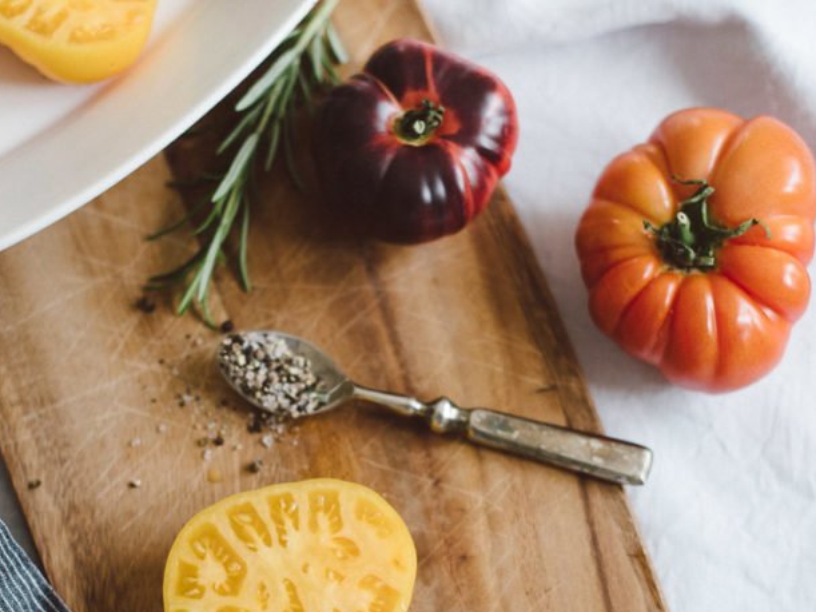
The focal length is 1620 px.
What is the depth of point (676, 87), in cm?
56.3
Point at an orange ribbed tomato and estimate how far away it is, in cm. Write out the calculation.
Location: (704, 245)
Endpoints: (673, 382), (731, 114)
Size in pixels = √((731 - 673)² + (382 - 114)²) = 274 px
True size ≈ 8.4 cm
Depth = focal length × true size / size in pixels = 1620 × 8.4 / 274 = 49.7 cm
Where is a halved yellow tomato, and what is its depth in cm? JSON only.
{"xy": [289, 580], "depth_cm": 47.3}
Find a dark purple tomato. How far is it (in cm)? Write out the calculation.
Location: (414, 143)
Endpoints: (335, 209), (497, 76)
Size in pixels = √((497 - 335)² + (209 - 76)²) = 210 px
True size ≈ 6.4 cm
Depth = focal length × true size / size in pixels = 1620 × 6.4 / 210 = 49.4 cm
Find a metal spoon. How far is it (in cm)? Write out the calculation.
Location: (436, 412)
Endpoints: (218, 358), (649, 469)
Size in pixels = √((649 - 218)² + (469 - 358)²) = 445 px
True size ≈ 13.8 cm
Depth = focal length × true size / size in pixels = 1620 × 13.8 / 445 = 50.2 cm
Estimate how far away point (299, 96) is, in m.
0.532
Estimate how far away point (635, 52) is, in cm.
56.4
